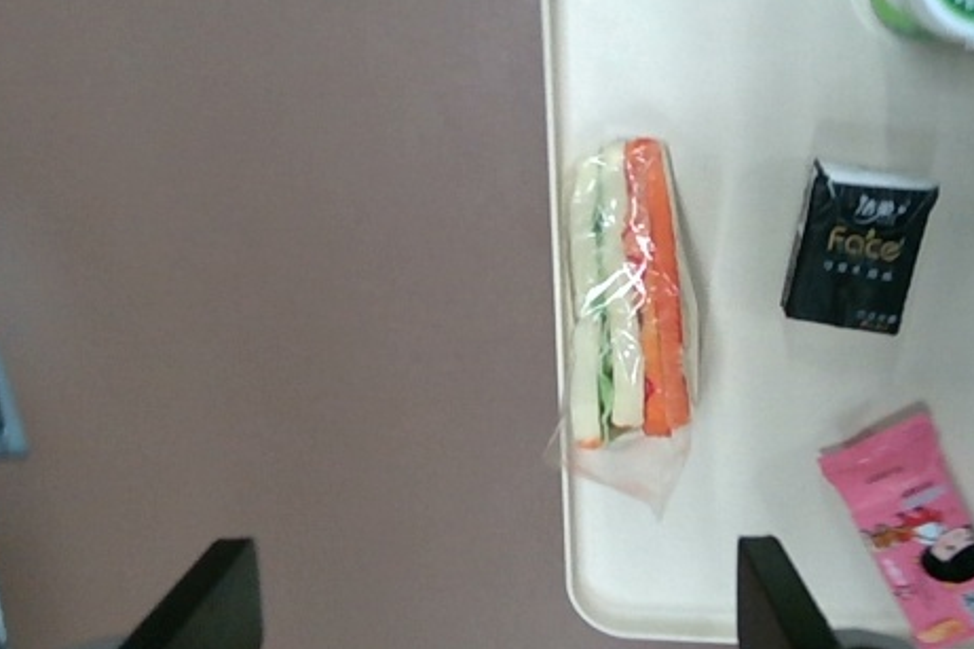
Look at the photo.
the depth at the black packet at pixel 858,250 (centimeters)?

36.5 cm

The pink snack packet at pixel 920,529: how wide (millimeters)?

48 mm

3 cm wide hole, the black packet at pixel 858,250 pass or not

no

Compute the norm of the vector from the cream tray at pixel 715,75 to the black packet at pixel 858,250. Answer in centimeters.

10.4 cm

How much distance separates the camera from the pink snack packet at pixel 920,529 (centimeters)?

38.5 cm

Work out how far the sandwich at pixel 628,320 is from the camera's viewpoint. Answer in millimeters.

374 mm

